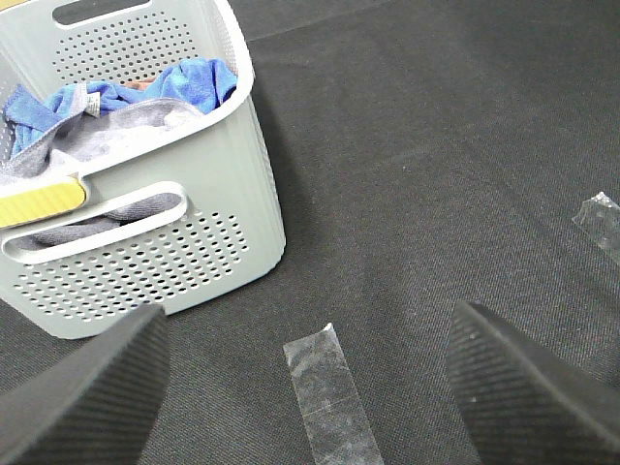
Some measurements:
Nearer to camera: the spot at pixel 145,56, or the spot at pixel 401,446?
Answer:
The spot at pixel 401,446
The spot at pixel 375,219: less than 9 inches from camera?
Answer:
No
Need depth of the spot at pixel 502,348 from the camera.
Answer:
Approximately 3.7 inches
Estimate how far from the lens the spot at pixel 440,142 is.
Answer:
Approximately 20.8 inches
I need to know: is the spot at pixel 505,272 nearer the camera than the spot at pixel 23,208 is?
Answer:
No
